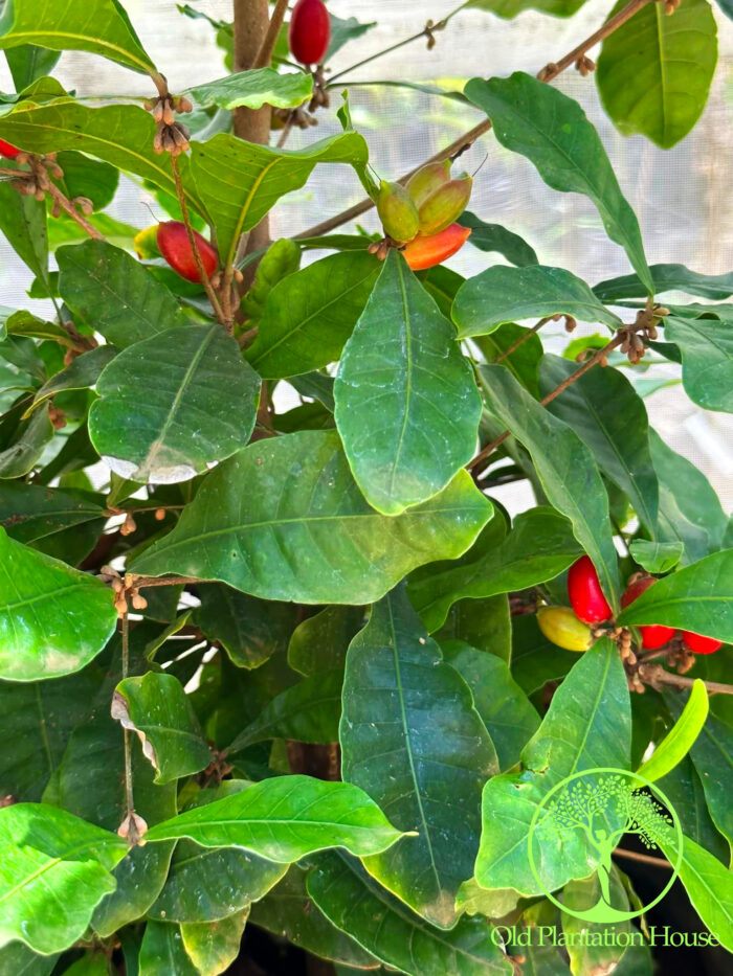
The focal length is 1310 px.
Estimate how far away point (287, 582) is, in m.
0.379
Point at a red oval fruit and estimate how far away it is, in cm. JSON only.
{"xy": [651, 630], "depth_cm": 44.8}
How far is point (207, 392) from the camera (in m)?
0.395
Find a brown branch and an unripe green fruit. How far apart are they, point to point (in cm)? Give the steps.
Brown branch: pixel (194, 244), depth ≈ 42.5 cm
Unripe green fruit: pixel (397, 212), depth ≈ 40.7 cm
Offset in the image plane ≈ 6.6 cm
Depth offset = 42.5 - 40.7 = 1.8 cm
Straight-line distance = sqrt(offset in the image plane^2 + depth offset^2) = sqrt(6.6^2 + 1.8^2) = 6.8 cm
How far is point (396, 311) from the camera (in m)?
0.398
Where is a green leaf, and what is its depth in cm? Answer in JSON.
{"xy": [310, 525], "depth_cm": 38.3}
